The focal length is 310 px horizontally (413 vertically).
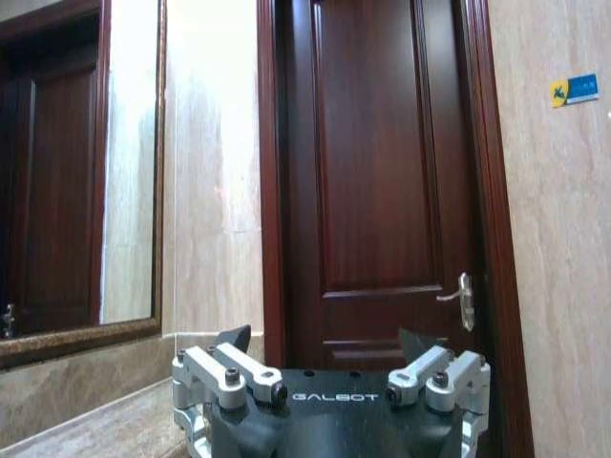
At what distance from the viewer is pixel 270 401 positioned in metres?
0.13

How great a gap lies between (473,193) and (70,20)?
2.02m

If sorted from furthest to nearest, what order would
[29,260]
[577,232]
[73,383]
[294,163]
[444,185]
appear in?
1. [29,260]
2. [294,163]
3. [444,185]
4. [577,232]
5. [73,383]

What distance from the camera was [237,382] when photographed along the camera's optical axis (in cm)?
13.5

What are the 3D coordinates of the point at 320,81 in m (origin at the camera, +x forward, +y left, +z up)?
(1.315, -0.042, 0.479)

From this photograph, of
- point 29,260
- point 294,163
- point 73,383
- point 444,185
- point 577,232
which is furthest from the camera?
point 29,260

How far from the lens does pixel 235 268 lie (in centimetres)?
120.6

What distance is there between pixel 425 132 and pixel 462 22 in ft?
1.03

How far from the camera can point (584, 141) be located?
964mm

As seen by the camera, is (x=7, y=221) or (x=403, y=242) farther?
(x=7, y=221)

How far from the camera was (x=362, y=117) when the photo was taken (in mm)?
1253

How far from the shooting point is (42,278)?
154.5 cm

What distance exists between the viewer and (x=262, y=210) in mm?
1183

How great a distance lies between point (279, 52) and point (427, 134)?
0.66 meters

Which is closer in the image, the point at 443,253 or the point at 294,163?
the point at 443,253

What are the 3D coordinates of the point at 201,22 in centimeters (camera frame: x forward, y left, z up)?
(139.2, 49.2, 71.0)

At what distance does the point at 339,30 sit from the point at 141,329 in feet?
3.84

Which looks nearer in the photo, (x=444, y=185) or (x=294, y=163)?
(x=444, y=185)

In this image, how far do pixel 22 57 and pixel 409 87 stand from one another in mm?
2158

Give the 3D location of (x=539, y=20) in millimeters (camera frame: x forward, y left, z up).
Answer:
(1045, -779, 537)

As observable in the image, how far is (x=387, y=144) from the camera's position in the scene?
3.992 feet

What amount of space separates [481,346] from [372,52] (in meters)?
0.93

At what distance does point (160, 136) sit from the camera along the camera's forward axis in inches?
47.12
